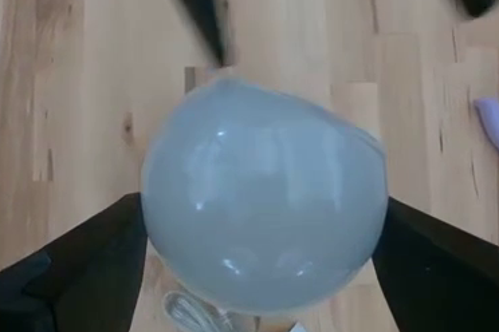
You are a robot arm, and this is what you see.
**Question:** Planning a pinch grasp on the lightbulb located at 263,210: how wide is it in centimeters? Answer in JSON.
**Answer:** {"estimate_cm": 5.4}

